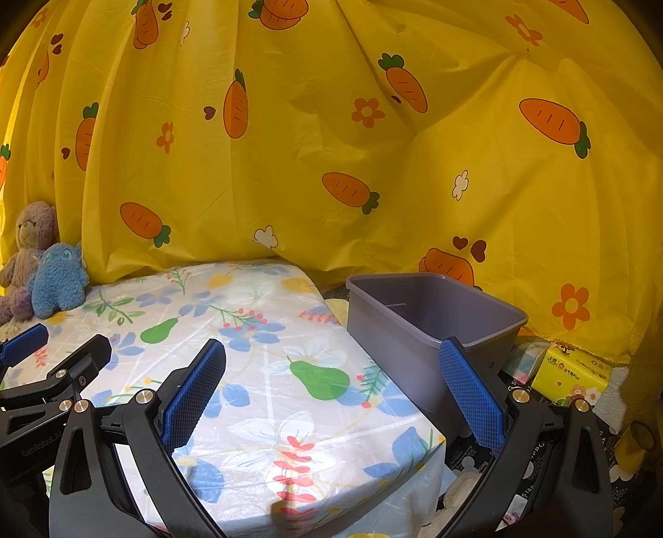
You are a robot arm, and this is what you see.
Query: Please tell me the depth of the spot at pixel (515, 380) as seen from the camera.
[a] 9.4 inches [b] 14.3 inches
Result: b
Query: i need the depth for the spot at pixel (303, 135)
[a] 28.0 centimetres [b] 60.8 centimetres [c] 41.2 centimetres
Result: b
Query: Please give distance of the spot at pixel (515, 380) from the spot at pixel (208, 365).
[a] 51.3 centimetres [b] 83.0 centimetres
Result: a
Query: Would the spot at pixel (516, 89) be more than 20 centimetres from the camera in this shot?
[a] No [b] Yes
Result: b
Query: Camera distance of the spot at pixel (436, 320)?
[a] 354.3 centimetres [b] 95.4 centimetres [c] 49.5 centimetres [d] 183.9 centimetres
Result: c
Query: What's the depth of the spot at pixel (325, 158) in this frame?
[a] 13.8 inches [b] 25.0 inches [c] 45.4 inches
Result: b
